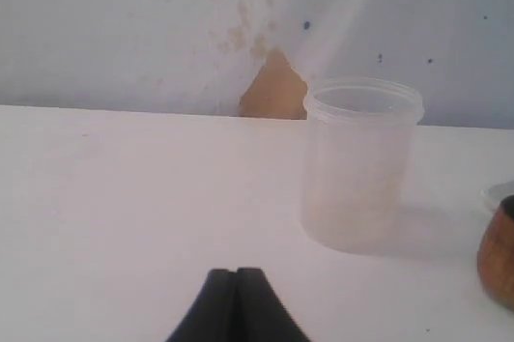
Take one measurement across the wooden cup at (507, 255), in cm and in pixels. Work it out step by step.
True span ≈ 8.6 cm
Endpoints: (507, 197), (507, 307)
Apparent span = 307 − 197 = 110 px
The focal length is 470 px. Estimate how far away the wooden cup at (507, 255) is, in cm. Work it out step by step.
Depth = focal length × true span / apparent span = 470 × 8.6 / 110 = 36.7 cm
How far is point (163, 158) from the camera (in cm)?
61.1
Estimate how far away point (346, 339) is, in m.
0.36
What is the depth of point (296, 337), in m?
0.08
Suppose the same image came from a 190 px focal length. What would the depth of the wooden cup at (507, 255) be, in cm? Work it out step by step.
Depth = focal length × true span / apparent span = 190 × 8.6 / 110 = 14.9 cm
